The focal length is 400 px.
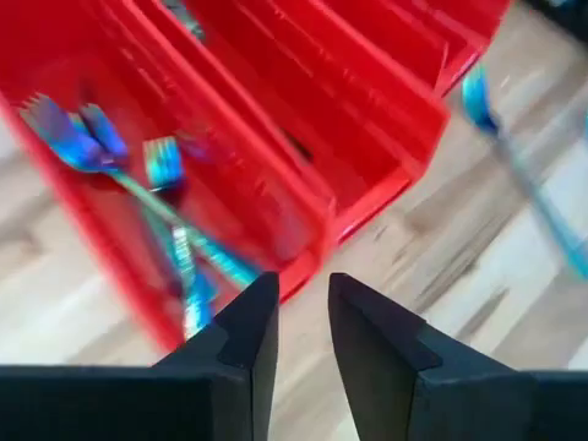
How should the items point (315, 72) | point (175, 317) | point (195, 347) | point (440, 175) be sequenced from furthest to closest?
1. point (440, 175)
2. point (315, 72)
3. point (175, 317)
4. point (195, 347)

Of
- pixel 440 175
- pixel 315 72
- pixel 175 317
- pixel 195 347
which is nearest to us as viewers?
pixel 195 347

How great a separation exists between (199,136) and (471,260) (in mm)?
235

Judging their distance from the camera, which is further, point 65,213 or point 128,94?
point 128,94

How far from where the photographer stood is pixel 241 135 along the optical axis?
24.0 centimetres

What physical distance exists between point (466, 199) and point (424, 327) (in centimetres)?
30.7

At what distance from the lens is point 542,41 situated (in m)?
0.45

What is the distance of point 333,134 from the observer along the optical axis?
33.2 centimetres

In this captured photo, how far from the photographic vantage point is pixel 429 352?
65 millimetres

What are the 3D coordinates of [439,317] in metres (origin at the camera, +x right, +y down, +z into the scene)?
(0.108, 0.073, 0.308)

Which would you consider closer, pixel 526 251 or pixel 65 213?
pixel 65 213

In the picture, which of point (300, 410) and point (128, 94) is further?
point (128, 94)

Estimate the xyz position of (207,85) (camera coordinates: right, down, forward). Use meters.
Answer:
(-0.055, -0.085, 0.246)

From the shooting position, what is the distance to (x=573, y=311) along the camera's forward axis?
1.079ft

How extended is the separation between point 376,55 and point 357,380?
0.23 metres

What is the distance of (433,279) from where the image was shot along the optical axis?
319 mm

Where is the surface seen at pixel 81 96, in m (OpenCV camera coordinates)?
(-0.181, -0.106, 0.322)

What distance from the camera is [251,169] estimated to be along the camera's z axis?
0.836ft

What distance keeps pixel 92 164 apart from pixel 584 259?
1.313 ft

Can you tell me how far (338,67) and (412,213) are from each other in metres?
0.13

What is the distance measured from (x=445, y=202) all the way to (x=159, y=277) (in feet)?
0.79

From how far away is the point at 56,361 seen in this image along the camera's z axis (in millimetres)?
254

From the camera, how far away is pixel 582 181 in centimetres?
38.1
